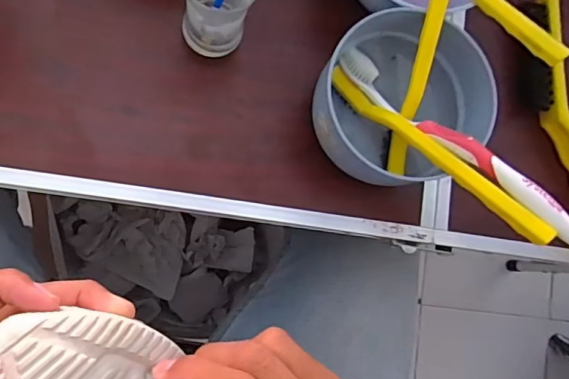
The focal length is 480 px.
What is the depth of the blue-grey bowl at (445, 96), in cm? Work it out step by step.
Edges: (312, 96), (497, 96)
True span: about 12.6 cm
Span in the image = 497 - 312 = 185 px
Distance from the camera = focal length * true span / span in the image = 480 * 12.6 / 185 = 32.7 cm
